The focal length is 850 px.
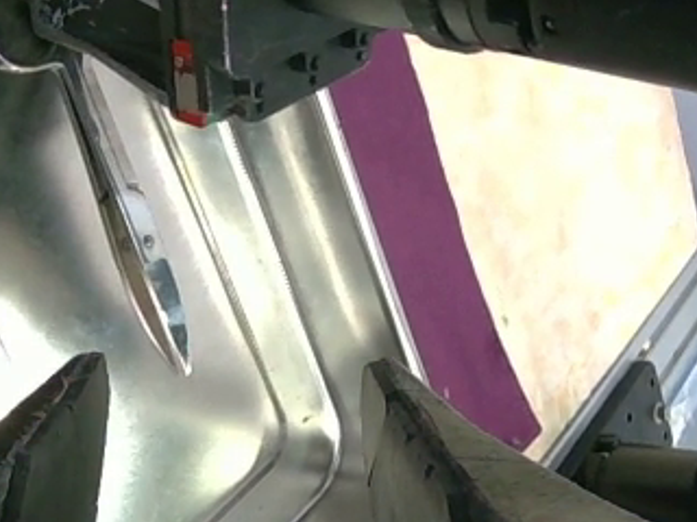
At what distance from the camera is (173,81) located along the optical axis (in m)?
0.185

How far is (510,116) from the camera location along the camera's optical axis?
467mm

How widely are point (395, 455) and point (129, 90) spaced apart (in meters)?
0.192

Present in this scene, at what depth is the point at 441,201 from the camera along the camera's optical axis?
406 millimetres

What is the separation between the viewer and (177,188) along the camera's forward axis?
287 mm

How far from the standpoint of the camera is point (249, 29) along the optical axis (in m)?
0.174

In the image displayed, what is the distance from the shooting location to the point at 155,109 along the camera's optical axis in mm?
280

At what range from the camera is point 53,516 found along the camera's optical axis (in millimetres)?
103

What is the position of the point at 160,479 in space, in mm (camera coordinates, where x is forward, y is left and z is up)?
(278, 63, -73)

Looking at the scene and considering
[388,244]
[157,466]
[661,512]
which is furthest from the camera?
[661,512]

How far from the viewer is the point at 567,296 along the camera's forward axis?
0.508 m

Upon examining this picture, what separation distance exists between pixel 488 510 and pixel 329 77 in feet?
0.483

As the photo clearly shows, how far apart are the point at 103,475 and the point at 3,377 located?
0.048 metres

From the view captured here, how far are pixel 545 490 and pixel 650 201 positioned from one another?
0.549 m

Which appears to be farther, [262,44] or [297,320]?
[297,320]

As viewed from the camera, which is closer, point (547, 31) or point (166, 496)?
point (547, 31)

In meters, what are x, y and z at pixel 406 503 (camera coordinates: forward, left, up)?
(0.111, -0.007, -0.031)

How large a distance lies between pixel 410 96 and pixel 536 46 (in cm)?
24.4

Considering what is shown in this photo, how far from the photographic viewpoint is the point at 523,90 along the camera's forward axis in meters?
0.478

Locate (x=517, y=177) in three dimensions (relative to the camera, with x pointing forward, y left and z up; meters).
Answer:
(0.470, -0.088, 0.045)

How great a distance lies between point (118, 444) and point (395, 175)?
0.176 meters

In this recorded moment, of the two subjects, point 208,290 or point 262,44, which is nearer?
point 262,44

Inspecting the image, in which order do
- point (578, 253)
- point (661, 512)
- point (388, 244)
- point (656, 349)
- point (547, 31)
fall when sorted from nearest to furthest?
point (547, 31), point (388, 244), point (661, 512), point (578, 253), point (656, 349)
